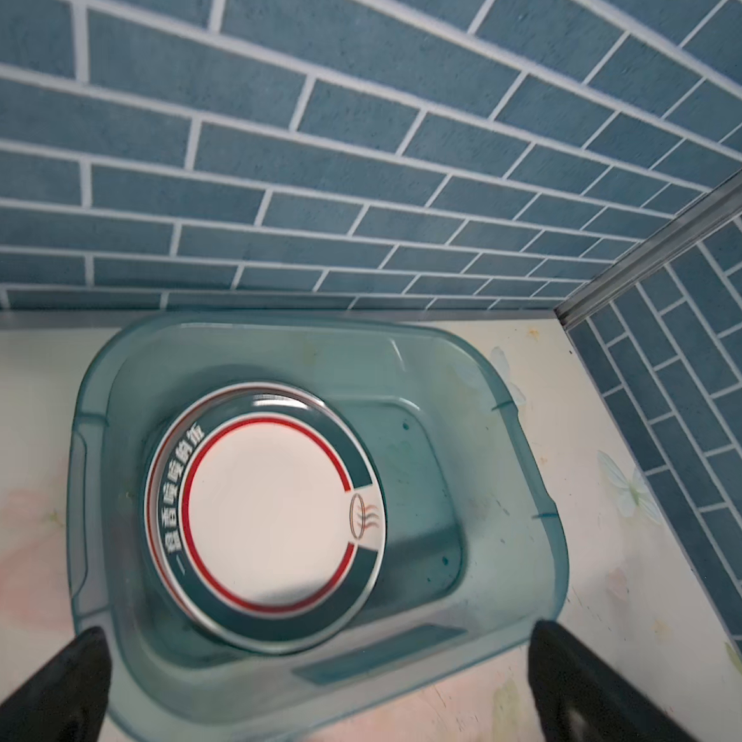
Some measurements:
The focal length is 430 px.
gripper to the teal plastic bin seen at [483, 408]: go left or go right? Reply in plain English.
For alignment with the teal plastic bin seen at [483, 408], the direction of travel is right.
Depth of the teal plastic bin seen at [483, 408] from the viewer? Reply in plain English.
Measured from the camera, the teal plastic bin seen at [483, 408] is 42.7 cm away.
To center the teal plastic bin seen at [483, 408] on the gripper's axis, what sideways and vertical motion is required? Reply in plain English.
To center the teal plastic bin seen at [483, 408] on the tool axis, the gripper moves 16.3 cm to the right and 12.3 cm down.
